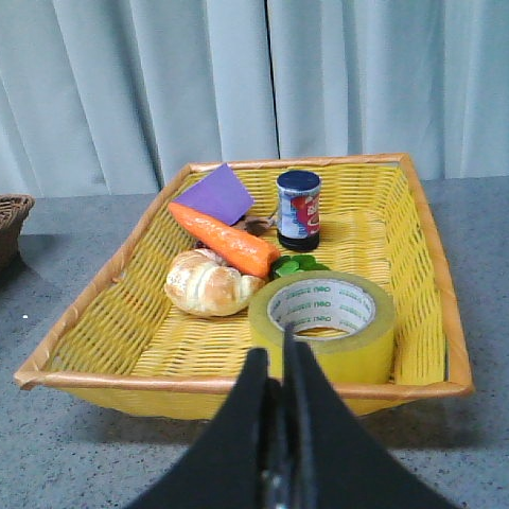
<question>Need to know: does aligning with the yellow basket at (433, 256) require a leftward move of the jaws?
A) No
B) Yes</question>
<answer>A)</answer>
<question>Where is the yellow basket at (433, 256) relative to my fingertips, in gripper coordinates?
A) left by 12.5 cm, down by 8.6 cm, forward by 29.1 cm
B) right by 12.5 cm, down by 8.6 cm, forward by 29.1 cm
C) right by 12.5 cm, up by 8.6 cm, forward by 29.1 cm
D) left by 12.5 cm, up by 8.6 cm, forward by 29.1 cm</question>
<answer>B)</answer>
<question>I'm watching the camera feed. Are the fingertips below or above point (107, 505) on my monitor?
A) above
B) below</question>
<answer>A)</answer>
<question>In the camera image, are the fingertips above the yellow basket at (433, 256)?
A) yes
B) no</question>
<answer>B)</answer>
